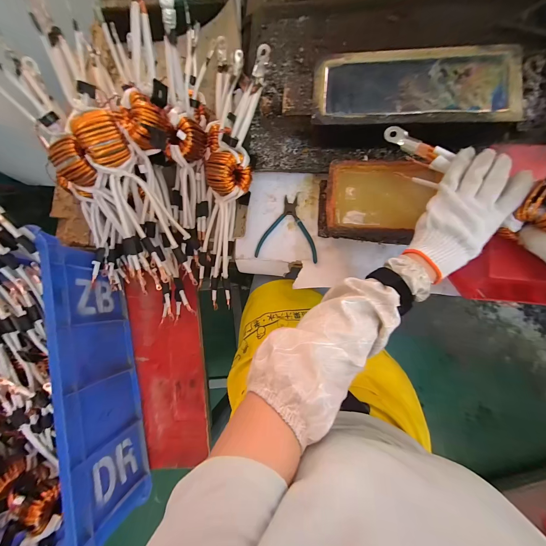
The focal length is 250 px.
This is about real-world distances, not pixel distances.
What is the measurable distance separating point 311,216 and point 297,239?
0.187 feet

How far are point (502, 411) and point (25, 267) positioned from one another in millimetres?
1900

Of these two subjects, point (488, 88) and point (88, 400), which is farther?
point (88, 400)

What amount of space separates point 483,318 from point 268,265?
131.0 cm

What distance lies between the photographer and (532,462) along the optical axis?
1.160 m

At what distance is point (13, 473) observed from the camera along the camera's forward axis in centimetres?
51.9

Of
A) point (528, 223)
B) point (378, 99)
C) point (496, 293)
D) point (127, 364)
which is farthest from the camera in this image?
point (127, 364)

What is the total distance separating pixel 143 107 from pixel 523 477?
2027mm

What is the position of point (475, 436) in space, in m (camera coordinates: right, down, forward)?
(0.984, 0.793, 1.198)

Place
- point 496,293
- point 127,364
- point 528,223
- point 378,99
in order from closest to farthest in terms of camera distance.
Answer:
1. point 528,223
2. point 496,293
3. point 378,99
4. point 127,364

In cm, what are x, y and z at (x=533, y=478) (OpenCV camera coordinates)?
(122.4, 96.7, 116.0)

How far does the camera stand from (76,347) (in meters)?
0.469

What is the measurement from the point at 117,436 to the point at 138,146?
1.906 feet

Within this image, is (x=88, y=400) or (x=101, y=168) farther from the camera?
(x=88, y=400)

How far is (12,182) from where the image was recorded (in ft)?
4.288

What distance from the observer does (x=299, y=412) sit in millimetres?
216

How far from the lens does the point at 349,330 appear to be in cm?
26.1

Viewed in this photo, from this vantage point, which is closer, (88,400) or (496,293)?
(496,293)

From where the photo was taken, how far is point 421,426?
409 mm

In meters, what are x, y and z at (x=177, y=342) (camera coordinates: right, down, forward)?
(-0.232, 0.169, 0.600)

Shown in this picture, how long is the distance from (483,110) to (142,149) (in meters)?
0.586

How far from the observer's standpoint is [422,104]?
428mm

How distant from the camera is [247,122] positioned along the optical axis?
45.2 cm
